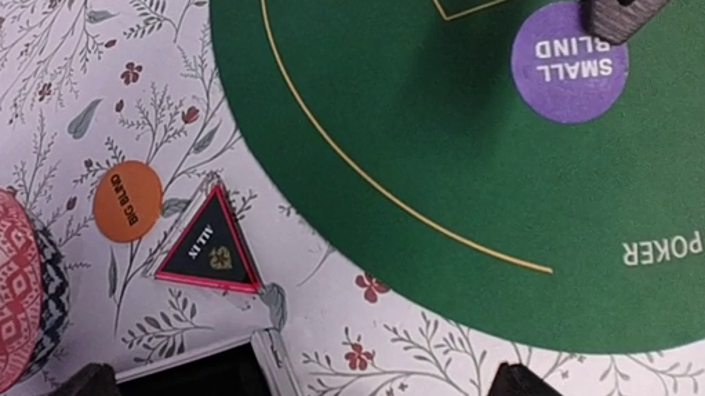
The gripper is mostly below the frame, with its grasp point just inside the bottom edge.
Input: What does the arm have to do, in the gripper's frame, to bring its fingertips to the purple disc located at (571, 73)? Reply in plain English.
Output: 10.0 centimeters right, 4.9 centimeters up and 9.1 centimeters forward in the hand's frame.
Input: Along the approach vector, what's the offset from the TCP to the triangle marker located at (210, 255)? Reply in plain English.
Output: Approximately 12.7 centimeters.
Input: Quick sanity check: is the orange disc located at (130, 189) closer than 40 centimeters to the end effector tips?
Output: yes
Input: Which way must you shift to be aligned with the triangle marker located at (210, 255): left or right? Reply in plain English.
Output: It's left for the triangle marker located at (210, 255).
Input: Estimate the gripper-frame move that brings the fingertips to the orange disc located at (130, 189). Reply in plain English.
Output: In the end effector's own frame, reaching the orange disc located at (130, 189) takes a move of 10.1 centimeters left, 4.2 centimeters down and 16.4 centimeters forward.
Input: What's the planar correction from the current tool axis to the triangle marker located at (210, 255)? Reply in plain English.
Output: To center the triangle marker located at (210, 255) on the tool axis, the gripper moves 4.8 centimeters left and 5.9 centimeters down.
